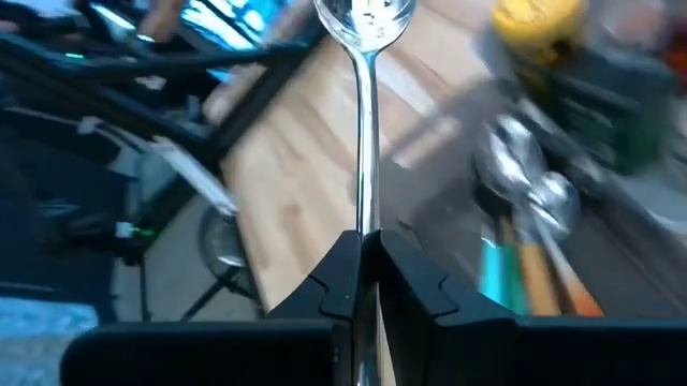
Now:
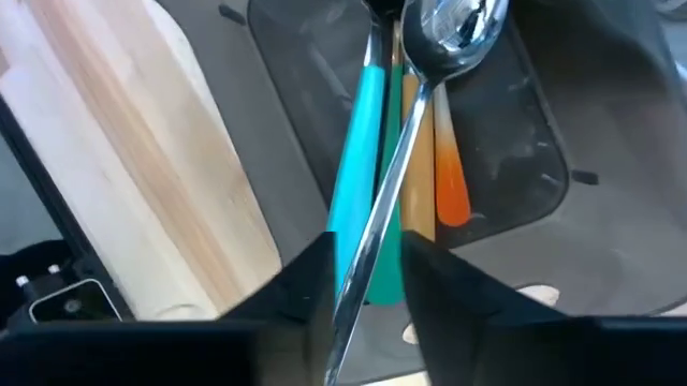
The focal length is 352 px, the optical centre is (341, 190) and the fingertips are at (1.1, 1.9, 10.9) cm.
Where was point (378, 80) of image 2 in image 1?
[496, 254]
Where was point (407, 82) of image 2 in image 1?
[526, 250]
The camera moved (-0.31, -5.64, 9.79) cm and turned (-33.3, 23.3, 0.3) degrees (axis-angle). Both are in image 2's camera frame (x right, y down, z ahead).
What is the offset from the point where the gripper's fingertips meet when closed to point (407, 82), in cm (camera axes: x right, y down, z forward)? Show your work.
In image 1: (526, 250)
Lens distortion: too large to triangulate
Estimated depth ≈ 15.4 cm
Right of the camera = (x - centre x) · depth / focal length = (407 - 341) · 15.4 / 352 = 2.9 cm
Down from the camera = (y - centre y) · depth / focal length = (82 - 190) · 15.4 / 352 = -4.7 cm
Offset = (right, down, depth) - fingertips = (2.9, -4.7, 15.4) - (1.1, 1.9, 10.9) = (1.8, -6.6, 4.5) cm
Between the fingers? no
